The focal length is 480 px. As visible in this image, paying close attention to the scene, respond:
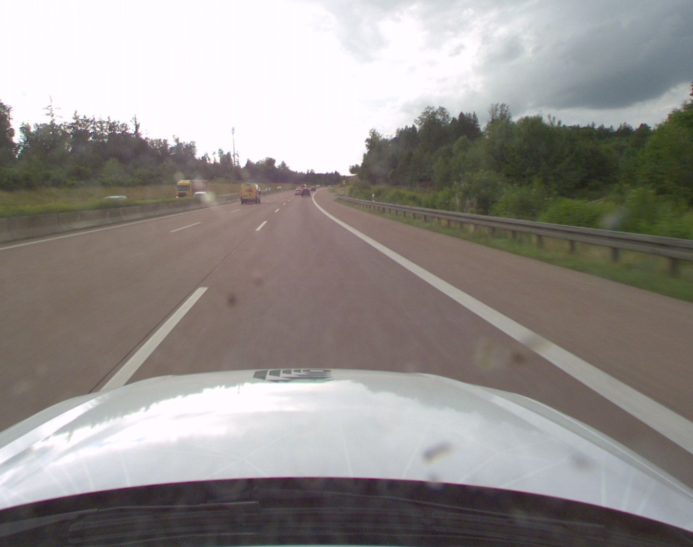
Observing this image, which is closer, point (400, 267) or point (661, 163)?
point (400, 267)

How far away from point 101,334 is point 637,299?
6835 mm

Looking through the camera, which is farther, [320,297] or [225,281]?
[225,281]

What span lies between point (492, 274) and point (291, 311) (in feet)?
14.0

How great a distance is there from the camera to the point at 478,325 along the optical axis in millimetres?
5689

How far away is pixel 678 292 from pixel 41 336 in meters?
8.23

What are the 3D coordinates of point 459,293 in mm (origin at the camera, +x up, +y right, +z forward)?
(-235, 1589, 7393)

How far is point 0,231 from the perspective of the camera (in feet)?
47.5

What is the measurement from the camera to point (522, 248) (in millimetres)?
11987

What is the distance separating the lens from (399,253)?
11.7 metres

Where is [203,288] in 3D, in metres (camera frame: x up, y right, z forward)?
(-0.24, -2.32, 7.50)

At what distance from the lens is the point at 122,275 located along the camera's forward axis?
8.59m

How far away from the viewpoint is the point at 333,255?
11.4 metres

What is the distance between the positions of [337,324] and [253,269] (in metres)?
4.18

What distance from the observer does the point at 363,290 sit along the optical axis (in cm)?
744

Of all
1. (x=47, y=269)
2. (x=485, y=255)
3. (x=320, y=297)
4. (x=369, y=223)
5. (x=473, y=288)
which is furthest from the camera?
(x=369, y=223)

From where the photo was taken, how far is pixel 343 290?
7.55 meters

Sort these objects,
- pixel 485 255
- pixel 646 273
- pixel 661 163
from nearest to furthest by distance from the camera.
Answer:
pixel 646 273
pixel 485 255
pixel 661 163

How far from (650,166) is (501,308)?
5095 cm

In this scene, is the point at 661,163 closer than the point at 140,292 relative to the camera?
No

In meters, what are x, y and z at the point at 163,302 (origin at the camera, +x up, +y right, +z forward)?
(-0.40, -2.57, 6.51)

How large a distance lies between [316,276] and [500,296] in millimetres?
3019

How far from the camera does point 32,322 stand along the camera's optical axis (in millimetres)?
5426
